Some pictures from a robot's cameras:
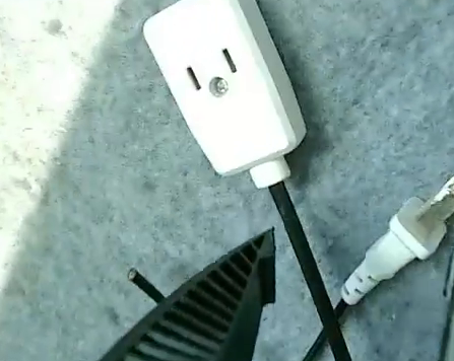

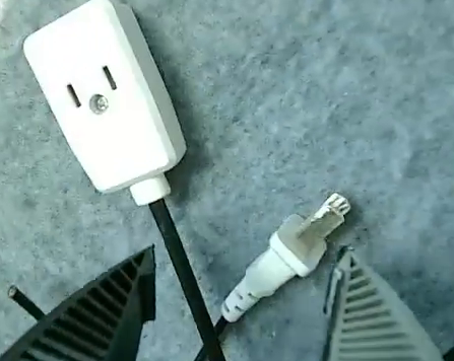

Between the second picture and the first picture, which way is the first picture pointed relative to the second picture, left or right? left
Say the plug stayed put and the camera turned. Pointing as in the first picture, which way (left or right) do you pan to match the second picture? right
